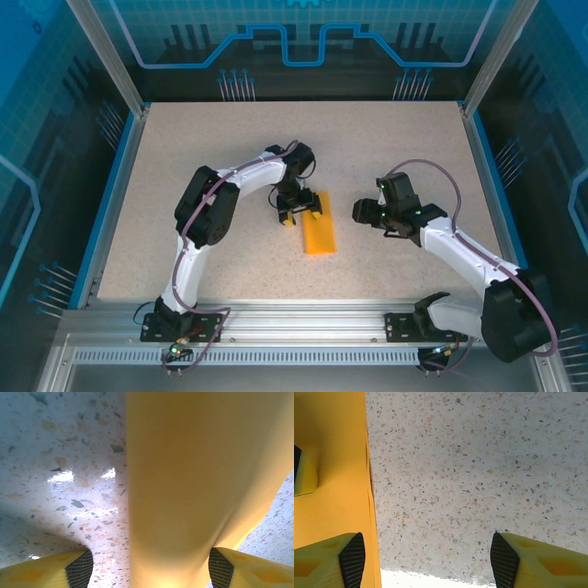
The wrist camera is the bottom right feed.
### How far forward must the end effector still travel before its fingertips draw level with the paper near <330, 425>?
0.145 m.

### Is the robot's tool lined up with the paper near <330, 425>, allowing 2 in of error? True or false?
False.

